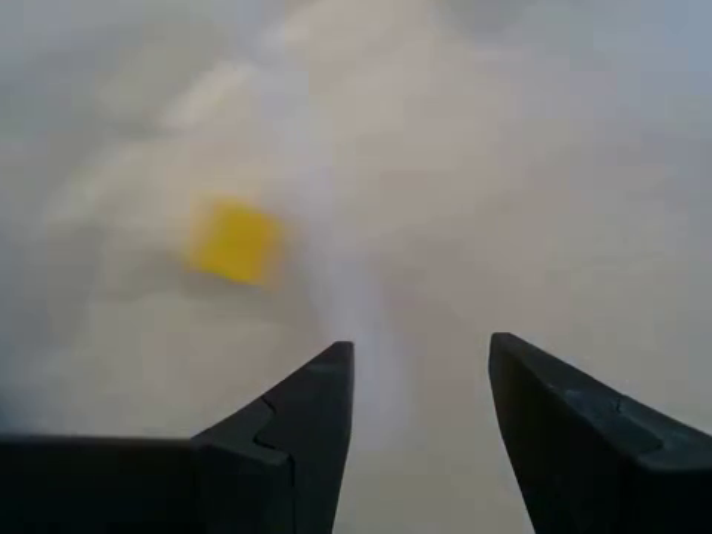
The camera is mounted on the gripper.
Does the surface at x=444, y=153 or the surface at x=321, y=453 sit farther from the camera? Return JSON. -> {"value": "surface at x=444, y=153"}
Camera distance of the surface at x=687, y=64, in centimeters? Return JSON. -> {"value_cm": 23.5}
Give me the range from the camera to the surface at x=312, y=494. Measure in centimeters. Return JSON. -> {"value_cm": 6.7}
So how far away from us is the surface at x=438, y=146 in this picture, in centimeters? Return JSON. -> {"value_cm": 22.7}
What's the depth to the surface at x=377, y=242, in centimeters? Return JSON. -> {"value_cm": 22.8}
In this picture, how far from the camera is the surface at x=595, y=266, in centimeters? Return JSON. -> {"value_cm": 24.0}
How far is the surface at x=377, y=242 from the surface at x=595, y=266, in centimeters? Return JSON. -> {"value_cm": 11.2}
